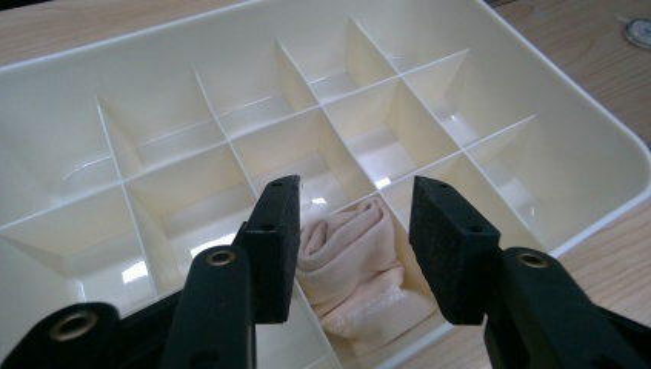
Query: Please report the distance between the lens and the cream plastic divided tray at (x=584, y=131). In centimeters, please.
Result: 18.0 centimeters
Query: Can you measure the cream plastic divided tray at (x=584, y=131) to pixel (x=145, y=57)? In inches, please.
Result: 9.8 inches
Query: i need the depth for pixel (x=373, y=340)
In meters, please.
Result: 0.156 meters
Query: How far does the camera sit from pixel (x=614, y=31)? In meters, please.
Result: 0.320 meters
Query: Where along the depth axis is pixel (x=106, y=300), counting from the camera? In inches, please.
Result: 7.4 inches
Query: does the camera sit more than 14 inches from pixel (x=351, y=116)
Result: no
